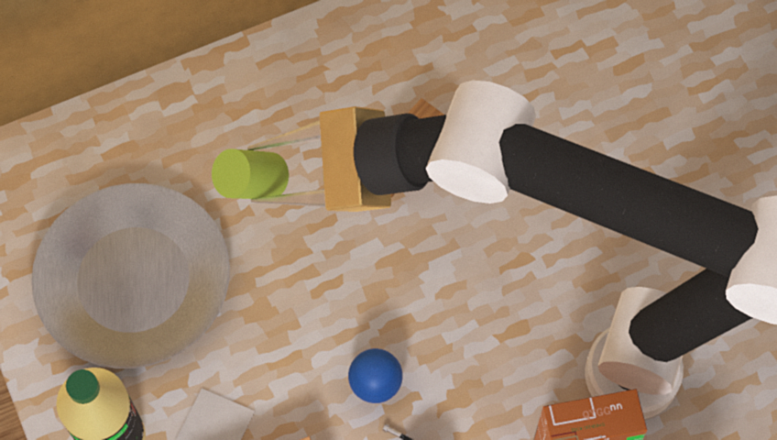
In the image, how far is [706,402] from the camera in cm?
174.0

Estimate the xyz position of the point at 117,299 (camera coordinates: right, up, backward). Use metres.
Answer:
(-0.290, -0.085, -1.784)

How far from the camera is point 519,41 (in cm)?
190.5

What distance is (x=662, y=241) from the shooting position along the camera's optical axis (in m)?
1.39

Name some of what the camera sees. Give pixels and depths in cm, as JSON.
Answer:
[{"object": "cylinder", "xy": [249, 174], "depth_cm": 158.1}, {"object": "plate", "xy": [130, 275], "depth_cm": 179.4}]

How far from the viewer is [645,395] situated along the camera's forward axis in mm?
1707

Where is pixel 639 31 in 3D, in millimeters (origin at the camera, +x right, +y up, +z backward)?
(287, 216, -1909)

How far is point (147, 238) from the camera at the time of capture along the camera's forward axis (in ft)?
5.94

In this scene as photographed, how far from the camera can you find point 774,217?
4.438ft

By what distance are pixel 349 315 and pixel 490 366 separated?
160 millimetres

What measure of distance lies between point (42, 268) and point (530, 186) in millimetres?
609

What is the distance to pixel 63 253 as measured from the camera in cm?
179.6

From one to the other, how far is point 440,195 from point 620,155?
8.13 inches

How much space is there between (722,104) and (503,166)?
0.52 meters

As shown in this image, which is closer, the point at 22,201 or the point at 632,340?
the point at 632,340

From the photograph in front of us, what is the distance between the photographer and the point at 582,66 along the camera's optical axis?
1.89m

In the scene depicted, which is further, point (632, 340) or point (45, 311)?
point (45, 311)
